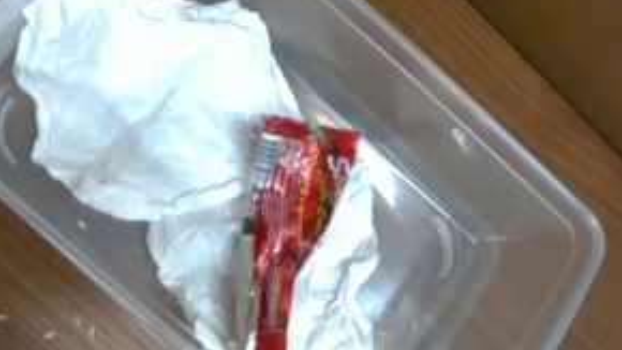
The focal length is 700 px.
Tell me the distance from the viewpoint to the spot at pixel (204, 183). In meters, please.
0.393 m

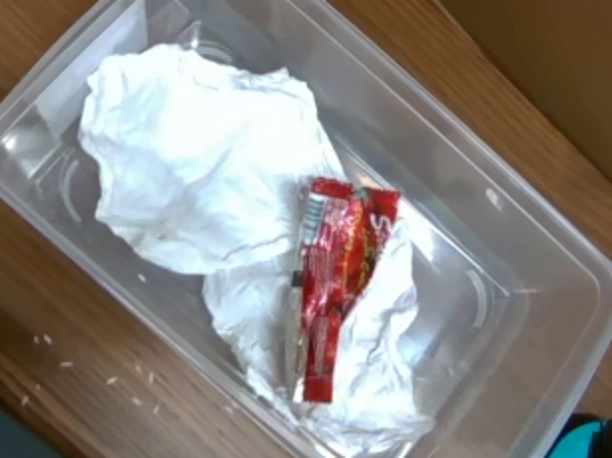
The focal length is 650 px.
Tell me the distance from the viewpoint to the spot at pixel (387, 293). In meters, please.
0.411 m

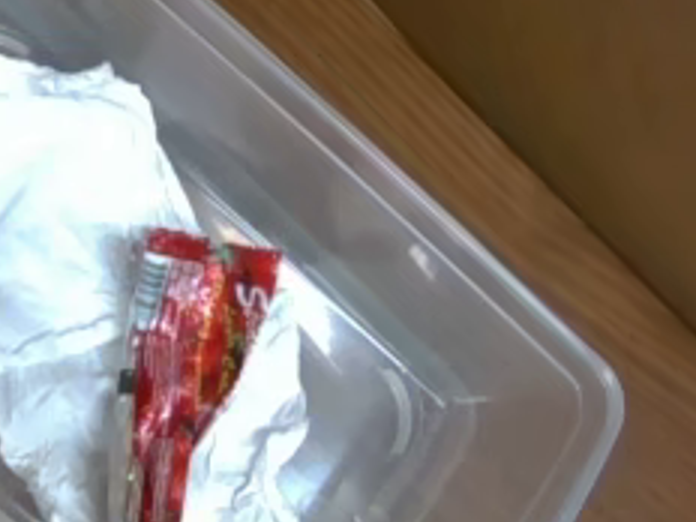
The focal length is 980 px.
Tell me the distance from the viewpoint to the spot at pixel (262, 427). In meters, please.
0.411 m

